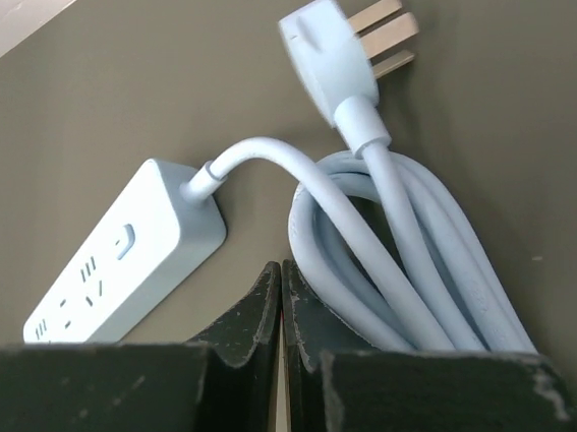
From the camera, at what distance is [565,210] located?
9.9 cm

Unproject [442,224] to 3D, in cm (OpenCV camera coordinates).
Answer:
(4.1, 0.2, 10.5)

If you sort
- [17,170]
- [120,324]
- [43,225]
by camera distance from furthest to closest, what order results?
[17,170], [43,225], [120,324]

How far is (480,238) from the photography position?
0.364 ft

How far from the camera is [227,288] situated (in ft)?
0.571

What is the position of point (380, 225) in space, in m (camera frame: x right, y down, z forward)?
(0.030, 0.003, 0.131)

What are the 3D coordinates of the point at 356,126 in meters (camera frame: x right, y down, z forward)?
(0.019, -0.025, 0.113)

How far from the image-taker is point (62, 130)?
0.294m

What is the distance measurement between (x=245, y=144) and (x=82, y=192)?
0.597 ft

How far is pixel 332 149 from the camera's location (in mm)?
143

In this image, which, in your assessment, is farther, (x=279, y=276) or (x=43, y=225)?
(x=43, y=225)

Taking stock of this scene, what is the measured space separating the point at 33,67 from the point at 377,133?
35.0cm

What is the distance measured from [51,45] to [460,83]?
0.328 meters

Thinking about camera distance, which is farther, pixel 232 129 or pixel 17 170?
pixel 17 170

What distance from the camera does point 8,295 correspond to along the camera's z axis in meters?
0.349

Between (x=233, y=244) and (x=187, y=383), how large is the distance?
14.2 centimetres

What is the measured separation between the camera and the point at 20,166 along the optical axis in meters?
0.348

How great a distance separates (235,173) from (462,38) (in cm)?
10.1

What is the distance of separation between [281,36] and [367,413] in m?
0.158

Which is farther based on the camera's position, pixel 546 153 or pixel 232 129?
pixel 232 129

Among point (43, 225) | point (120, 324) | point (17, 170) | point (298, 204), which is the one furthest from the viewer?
point (17, 170)

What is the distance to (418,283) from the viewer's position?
10.1 centimetres

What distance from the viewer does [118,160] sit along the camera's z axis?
24.0cm
